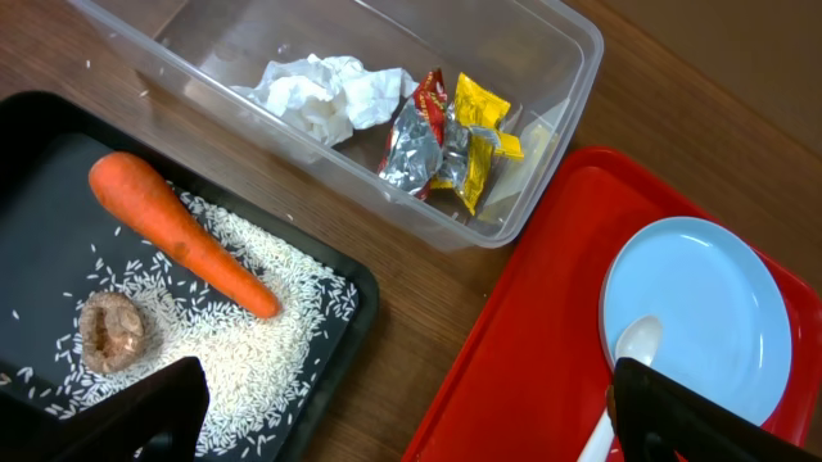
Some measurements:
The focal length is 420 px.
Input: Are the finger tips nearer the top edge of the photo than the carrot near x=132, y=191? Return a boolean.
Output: False.
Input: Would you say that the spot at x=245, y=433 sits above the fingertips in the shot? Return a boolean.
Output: False.
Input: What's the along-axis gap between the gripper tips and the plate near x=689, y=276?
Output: I'd say 25 cm.
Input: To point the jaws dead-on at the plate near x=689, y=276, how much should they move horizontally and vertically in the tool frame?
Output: To line the gripper up with the plate near x=689, y=276 in its own frame, it should move 25 cm to the right and 13 cm down.
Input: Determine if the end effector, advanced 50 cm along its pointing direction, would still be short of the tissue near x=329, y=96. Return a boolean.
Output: False
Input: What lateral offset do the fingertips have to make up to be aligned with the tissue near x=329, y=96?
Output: 6 cm to the left to line up with the tissue near x=329, y=96.
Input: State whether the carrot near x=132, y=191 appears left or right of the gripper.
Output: Left, I think.
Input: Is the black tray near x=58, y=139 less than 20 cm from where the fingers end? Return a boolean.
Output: False
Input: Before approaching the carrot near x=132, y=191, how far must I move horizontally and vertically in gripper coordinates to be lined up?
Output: The sideways and vertical offset from the gripper's axis to the carrot near x=132, y=191 is 18 cm to the left and 2 cm down.
